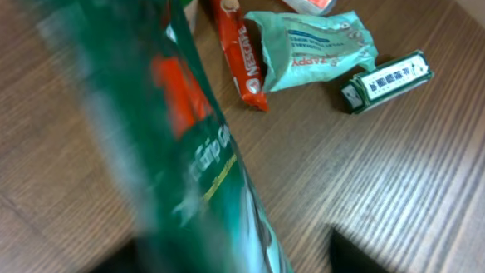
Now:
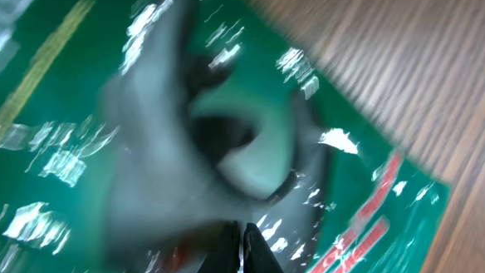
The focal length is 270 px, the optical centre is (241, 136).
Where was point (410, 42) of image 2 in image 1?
[390, 169]
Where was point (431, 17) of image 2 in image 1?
[401, 158]
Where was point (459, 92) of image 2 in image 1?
[425, 198]
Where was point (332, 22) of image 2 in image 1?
[347, 158]
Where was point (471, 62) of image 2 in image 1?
[430, 182]
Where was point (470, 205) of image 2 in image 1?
[445, 271]
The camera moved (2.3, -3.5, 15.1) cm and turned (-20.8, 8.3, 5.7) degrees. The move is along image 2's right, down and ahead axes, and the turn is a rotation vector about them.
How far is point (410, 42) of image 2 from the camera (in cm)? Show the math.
Match in image 1: (390, 169)
Lens distortion: small
Corrected for the turn = (390, 169) rotated by (20.8, -8.3, -5.7) degrees = (343, 58)
Disparity in x = 343 - 410 = -67 px
Pixels from centre = 343 - 241 = 102 px
Depth = (focal length * move right - pixels from centre * move ahead) / disparity = (270 * 2.3 - 102 * 15.1) / (-67) = (621 - 1540.2) / (-67) = -919.2 / (-67) = 13.7 cm
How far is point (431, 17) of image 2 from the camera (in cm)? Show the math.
Match in image 1: (401, 158)
Lens distortion: small
Corrected for the turn = (401, 158) rotated by (20.8, -8.3, -5.7) degrees = (354, 46)
Disparity in x = 354 - 431 = -77 px
Pixels from centre = 354 - 241 = 113 px
Depth = (focal length * move right - pixels from centre * move ahead) / disparity = (270 * 2.3 - 113 * 15.1) / (-77) = (621 - 1706.3) / (-77) = -1085.3 / (-77) = 14.1 cm
